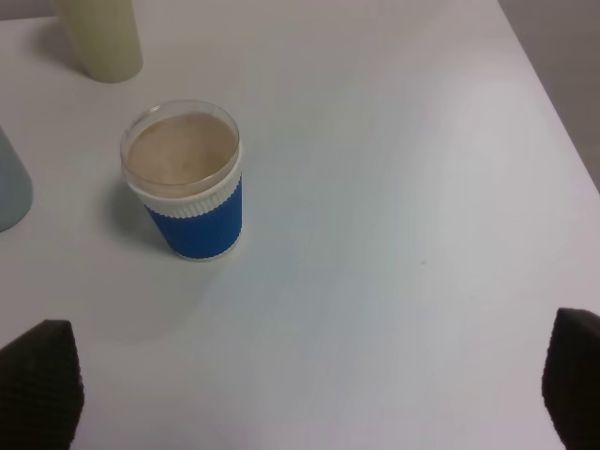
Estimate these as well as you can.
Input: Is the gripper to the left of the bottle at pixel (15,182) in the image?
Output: no
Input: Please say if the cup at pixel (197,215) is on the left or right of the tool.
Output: left
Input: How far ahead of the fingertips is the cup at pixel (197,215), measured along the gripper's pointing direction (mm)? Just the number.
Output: 223
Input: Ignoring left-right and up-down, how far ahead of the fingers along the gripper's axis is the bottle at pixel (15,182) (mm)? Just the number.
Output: 291
